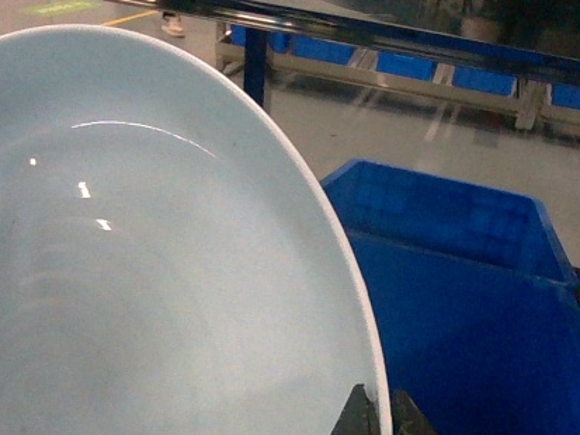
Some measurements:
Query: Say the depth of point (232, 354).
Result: 118mm
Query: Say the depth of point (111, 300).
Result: 133mm
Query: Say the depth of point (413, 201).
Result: 974mm
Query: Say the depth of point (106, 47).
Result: 126mm
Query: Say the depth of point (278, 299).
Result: 114mm
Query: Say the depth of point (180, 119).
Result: 127mm
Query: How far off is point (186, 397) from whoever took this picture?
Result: 121mm
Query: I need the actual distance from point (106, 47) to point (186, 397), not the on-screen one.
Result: 77mm
